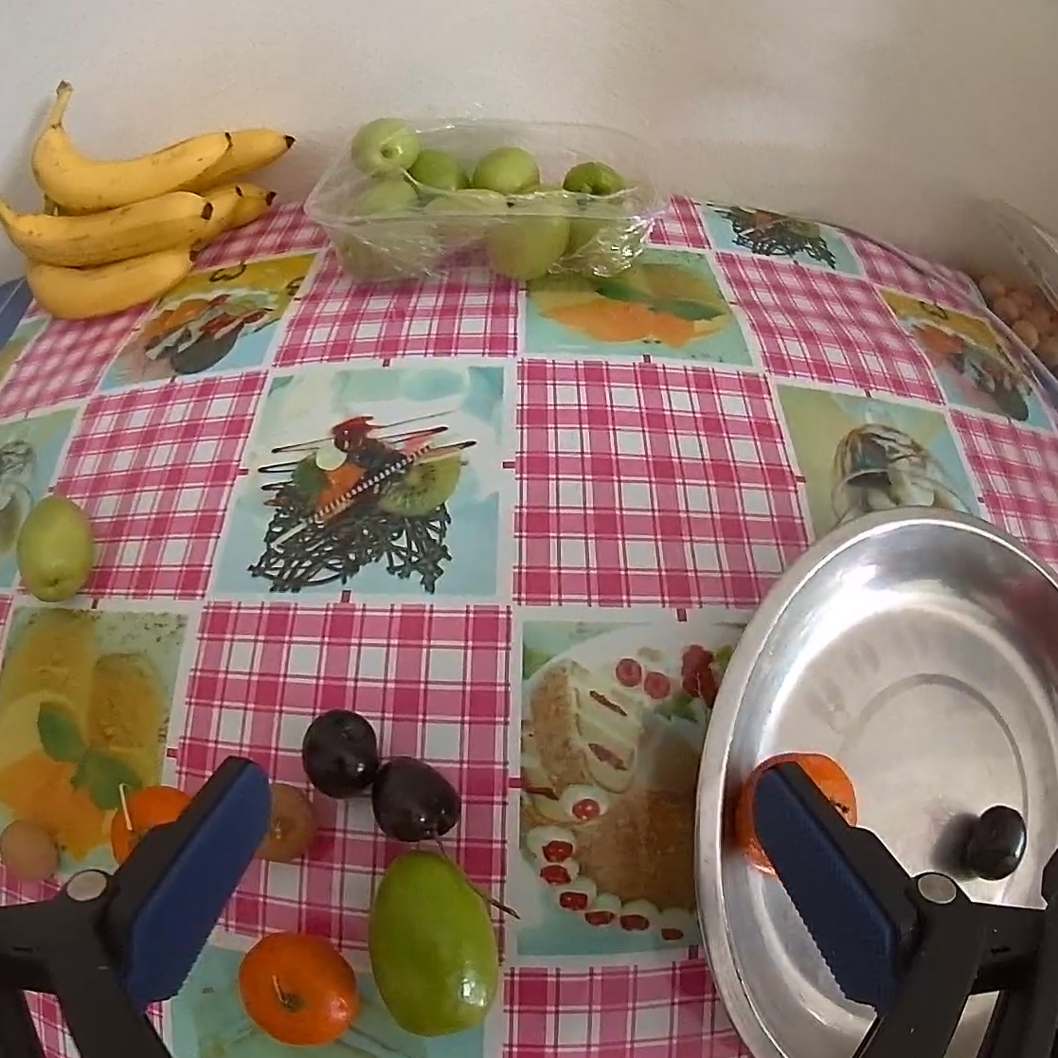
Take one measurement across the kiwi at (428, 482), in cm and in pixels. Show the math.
Actual size: about 3.6 cm
Edges: (395, 515), (457, 456)
Size in pixels = sqrt((457 - 395)^2 + (515 - 456)^2) = 86 px
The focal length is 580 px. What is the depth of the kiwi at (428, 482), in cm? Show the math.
Distance = focal length * actual size / size in pixels = 580 * 3.6 / 86 = 24.3 cm
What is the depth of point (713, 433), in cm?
24.3
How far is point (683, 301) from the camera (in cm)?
28.2
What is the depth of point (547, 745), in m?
0.190
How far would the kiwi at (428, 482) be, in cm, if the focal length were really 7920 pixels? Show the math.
Distance = focal length * actual size / size in pixels = 7920 * 3.6 / 86 = 331.5 cm
